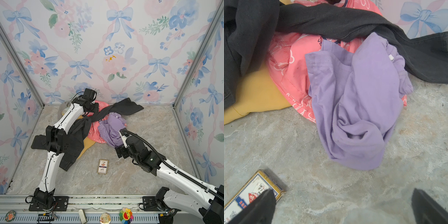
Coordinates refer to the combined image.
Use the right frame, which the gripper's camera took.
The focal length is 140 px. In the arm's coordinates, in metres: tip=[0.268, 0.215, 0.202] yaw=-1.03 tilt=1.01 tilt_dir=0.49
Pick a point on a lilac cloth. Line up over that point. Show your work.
Lilac cloth: at (355, 101)
Spot straight below the gripper: (334, 203)
Error right in the picture ≈ 0.035 m
Error up in the picture ≈ 0.151 m
Picture right, in the arm's axes = (cos(yaw), sin(yaw)) = (cos(-1.03), sin(-1.03)) = (0.515, -0.857)
Picture up, in the arm's axes = (-sin(yaw), cos(yaw)) = (0.857, 0.515)
Move = error right · picture right + error up · picture up = 0.035 · (0.515, -0.857) + 0.151 · (0.857, 0.515) = (0.147, 0.048) m
Goal = tip + move = (0.268, 0.215) + (0.147, 0.048) = (0.415, 0.263) m
Distance to move = √(0.147² + 0.048²) = 0.155 m
Already lined up (within 0.02 m)? 0.155 ≥ 0.02, so no
